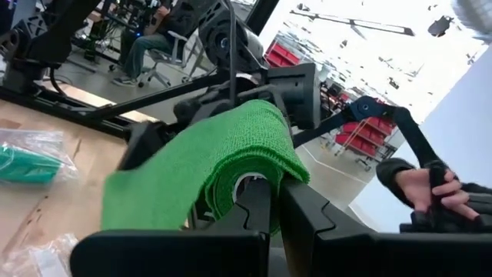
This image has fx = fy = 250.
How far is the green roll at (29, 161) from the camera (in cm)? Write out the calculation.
Physical size ≈ 4.3 cm
Edges: (27, 182), (31, 151)
Size in pixels = sqrt((31 - 27)^2 + (182 - 151)^2) = 31 px
Distance from the camera = focal length * physical size / size in pixels = 250 * 4.3 / 31 = 34.7 cm
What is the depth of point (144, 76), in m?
2.944
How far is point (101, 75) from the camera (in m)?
2.637
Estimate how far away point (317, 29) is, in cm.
453.2
